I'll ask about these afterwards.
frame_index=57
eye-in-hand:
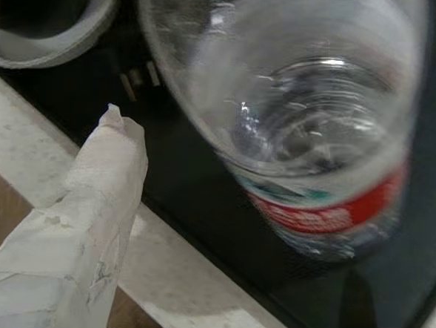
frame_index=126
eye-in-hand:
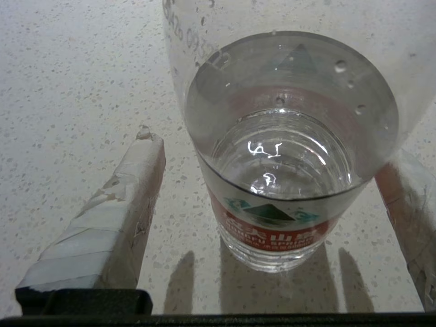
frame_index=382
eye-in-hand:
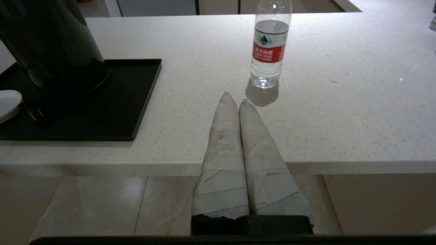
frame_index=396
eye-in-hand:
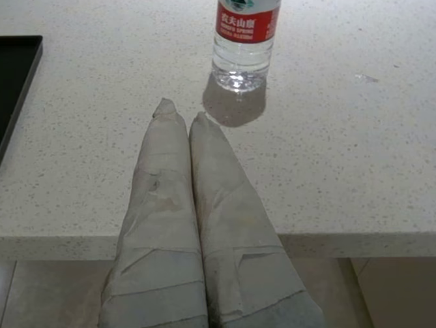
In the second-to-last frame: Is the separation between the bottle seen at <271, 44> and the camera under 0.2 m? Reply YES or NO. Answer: NO
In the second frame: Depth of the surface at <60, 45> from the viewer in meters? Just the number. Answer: 0.262
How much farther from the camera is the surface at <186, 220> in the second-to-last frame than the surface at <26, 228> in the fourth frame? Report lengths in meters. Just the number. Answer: 0.754
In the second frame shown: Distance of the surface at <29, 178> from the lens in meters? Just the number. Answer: 0.203
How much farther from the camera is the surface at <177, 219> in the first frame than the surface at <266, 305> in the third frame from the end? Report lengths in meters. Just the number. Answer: 0.098
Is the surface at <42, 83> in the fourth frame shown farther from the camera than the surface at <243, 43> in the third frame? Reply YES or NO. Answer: NO
